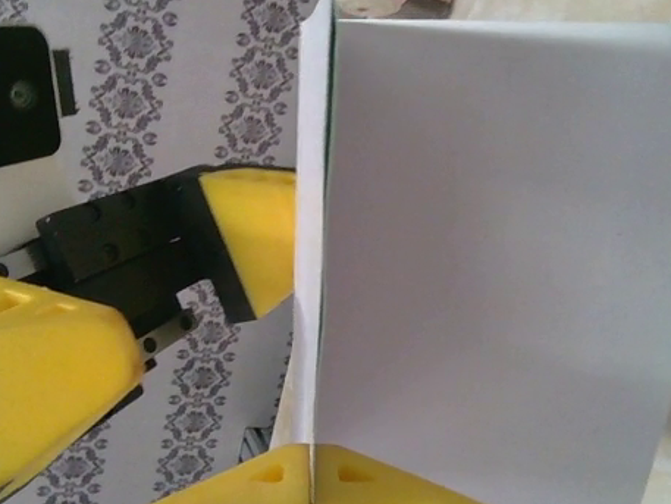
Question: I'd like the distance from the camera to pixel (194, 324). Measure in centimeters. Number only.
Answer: 23.1

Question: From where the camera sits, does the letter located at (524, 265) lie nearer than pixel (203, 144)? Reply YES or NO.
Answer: YES.

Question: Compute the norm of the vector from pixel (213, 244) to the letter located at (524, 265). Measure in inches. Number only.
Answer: 5.2

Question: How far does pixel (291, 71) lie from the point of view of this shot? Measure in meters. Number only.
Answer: 0.632

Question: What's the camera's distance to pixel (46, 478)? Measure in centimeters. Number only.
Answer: 63.4

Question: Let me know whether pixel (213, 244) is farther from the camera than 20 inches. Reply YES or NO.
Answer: NO.

